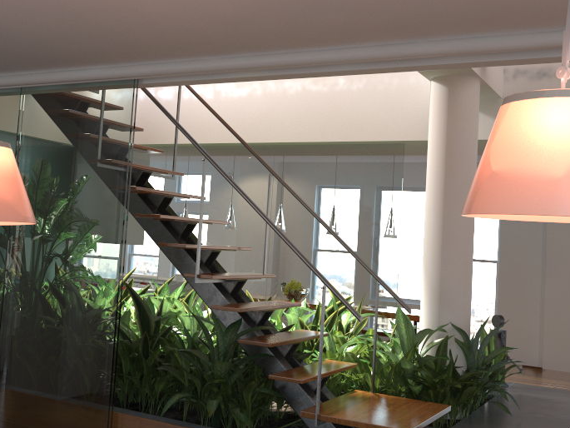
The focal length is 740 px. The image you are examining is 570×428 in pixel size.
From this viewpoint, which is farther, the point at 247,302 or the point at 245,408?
the point at 247,302

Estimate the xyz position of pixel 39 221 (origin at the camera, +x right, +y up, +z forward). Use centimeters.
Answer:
(-151, -5, 449)

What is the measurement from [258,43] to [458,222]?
202 centimetres

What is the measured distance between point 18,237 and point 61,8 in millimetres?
1884

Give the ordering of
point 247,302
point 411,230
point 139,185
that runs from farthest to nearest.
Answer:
point 411,230 → point 139,185 → point 247,302

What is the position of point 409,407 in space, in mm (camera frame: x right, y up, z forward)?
(688, -1068, 4150)

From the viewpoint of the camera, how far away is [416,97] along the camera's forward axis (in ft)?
19.2

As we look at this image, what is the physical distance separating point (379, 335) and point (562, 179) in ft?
15.9

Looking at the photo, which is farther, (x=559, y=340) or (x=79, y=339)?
(x=559, y=340)

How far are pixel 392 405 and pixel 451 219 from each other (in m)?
1.32

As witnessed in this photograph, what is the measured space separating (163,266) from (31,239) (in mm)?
2614

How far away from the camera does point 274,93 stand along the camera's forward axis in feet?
21.2

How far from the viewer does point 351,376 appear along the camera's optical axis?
4766 millimetres

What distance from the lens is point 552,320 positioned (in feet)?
31.7

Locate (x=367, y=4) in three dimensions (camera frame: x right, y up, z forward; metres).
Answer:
(0.32, 0.82, 2.89)

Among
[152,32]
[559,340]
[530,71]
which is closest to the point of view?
[152,32]

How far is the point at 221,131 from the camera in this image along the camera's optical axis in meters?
6.69

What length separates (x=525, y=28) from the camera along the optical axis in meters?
3.09

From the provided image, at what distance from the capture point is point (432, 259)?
490 cm

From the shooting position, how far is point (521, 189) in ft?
4.38

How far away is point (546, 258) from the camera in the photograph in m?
9.75

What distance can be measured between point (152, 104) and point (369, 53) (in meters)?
4.01

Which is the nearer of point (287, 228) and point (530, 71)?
point (530, 71)
